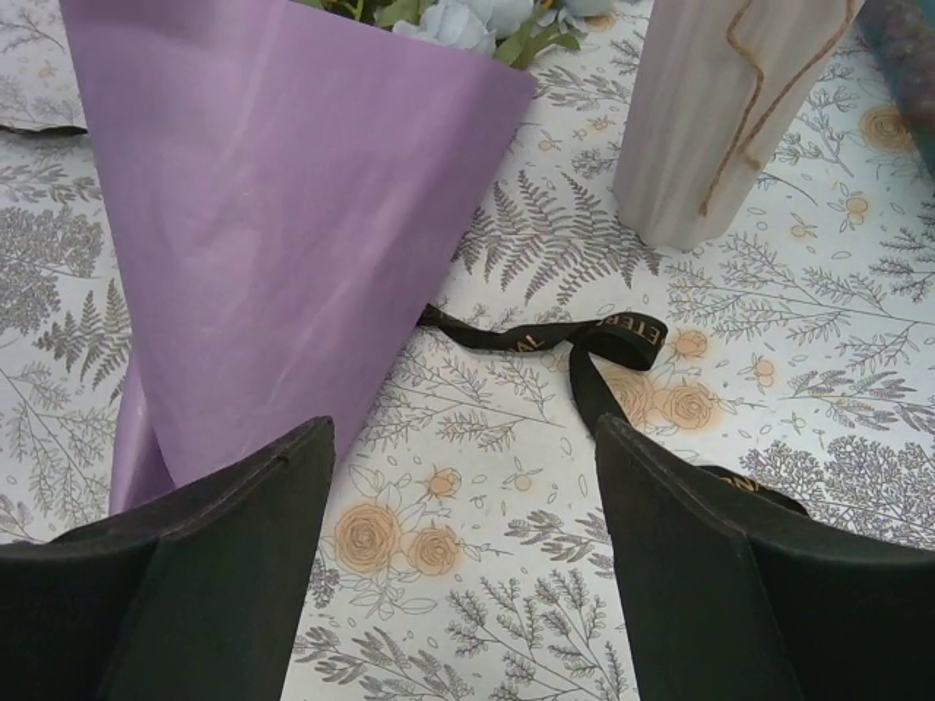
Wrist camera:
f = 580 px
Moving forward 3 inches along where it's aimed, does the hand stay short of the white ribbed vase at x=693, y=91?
yes
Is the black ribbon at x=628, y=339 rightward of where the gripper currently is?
yes
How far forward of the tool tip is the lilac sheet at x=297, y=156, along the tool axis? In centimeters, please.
17.7 centimeters
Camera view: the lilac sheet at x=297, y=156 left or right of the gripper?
left
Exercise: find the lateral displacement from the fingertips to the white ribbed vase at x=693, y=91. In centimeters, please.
right: 9.9 centimeters
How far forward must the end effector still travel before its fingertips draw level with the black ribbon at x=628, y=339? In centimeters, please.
13.6 centimeters
